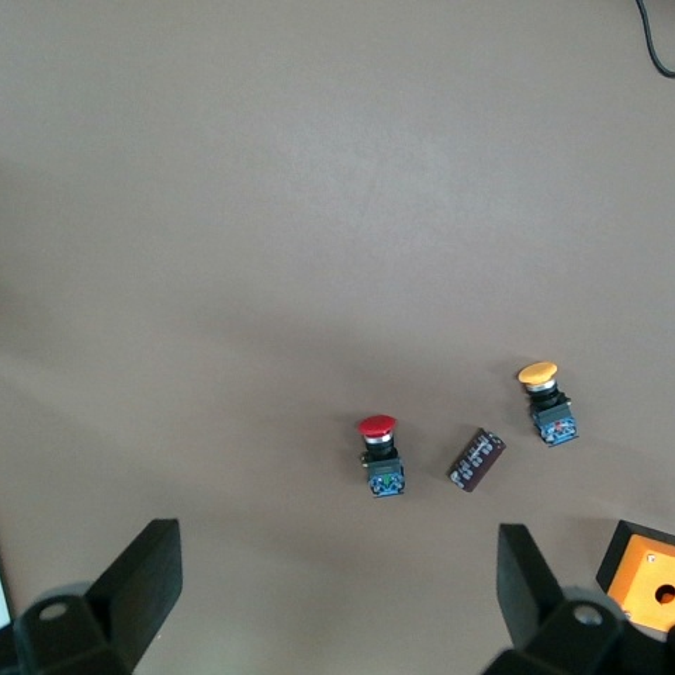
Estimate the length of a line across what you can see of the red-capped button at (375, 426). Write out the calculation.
Real span ~ 3.6 cm
Opposite edges: (359, 426), (394, 426)
Span in the image = 394 - 359 = 35 px
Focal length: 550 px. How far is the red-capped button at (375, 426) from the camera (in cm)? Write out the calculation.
Distance from the camera = focal length * real span / span in the image = 550 * 3.6 / 35 = 56.6 cm
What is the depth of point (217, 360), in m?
0.564
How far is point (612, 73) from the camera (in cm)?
51.3
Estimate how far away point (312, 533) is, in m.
0.592
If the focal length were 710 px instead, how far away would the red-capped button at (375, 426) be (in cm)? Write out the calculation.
Distance from the camera = focal length * real span / span in the image = 710 * 3.6 / 35 = 73.0 cm
